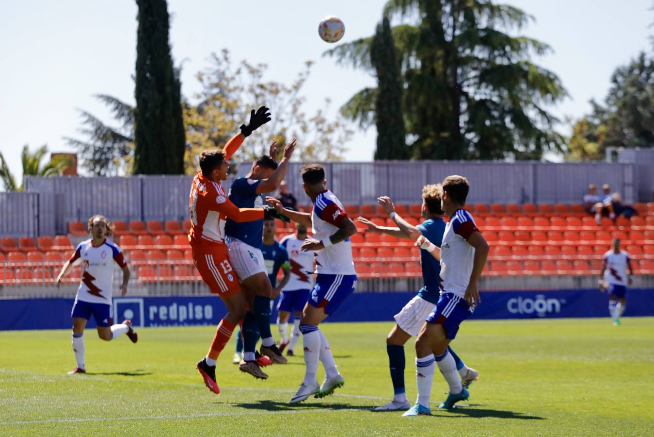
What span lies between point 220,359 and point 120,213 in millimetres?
20791

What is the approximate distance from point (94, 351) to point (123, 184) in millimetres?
18514

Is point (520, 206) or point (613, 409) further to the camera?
point (520, 206)

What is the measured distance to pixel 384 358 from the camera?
15.5 meters

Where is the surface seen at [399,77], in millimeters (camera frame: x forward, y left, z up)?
(45094, -3312, 6392)

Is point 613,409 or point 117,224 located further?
point 117,224

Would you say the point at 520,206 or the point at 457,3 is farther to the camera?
the point at 457,3

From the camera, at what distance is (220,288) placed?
9.68m

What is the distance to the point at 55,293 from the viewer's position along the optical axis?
87.7 feet

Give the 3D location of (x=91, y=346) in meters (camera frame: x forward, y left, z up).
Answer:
(19.12, 4.54, -2.47)

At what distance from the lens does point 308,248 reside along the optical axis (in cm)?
917

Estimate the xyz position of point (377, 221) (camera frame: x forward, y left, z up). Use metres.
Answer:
(32.47, -1.67, -0.10)

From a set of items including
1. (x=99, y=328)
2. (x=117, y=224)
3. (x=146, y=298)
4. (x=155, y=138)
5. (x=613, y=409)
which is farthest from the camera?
(x=155, y=138)

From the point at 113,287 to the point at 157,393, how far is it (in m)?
16.2

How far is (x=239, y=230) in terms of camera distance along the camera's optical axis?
10039mm

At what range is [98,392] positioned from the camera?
1041cm

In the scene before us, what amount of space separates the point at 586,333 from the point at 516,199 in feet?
55.0

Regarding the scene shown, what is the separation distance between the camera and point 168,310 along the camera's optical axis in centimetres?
2644

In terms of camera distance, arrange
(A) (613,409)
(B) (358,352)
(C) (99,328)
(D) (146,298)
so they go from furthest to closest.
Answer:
(D) (146,298) → (B) (358,352) → (C) (99,328) → (A) (613,409)

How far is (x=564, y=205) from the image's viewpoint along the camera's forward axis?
36.6 meters

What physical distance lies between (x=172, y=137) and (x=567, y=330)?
22.7m

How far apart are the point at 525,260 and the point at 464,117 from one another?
80.2ft

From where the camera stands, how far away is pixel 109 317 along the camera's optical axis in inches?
538
